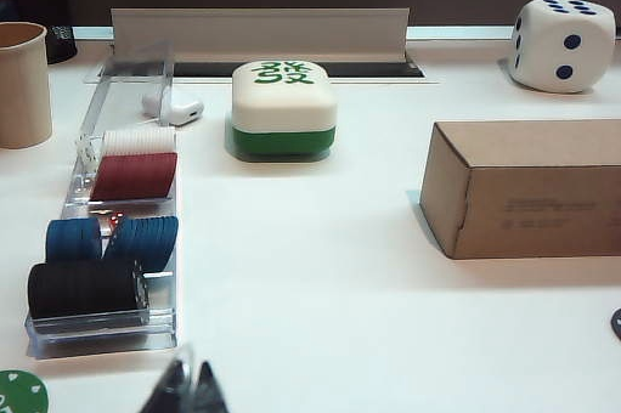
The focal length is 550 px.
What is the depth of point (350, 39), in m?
0.686
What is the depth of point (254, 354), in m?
0.288
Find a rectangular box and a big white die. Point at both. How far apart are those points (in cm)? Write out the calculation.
Rectangular box: at (514, 188), depth ≈ 32.8 cm
Big white die: at (563, 34), depth ≈ 55.3 cm
Offset in the image plane ≈ 21.4 cm
Depth offset = 55.3 - 32.8 = 22.5 cm
Straight-line distance = sqrt(offset in the image plane^2 + depth offset^2) = sqrt(21.4^2 + 22.5^2) = 31.1 cm
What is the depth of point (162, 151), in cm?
40.3
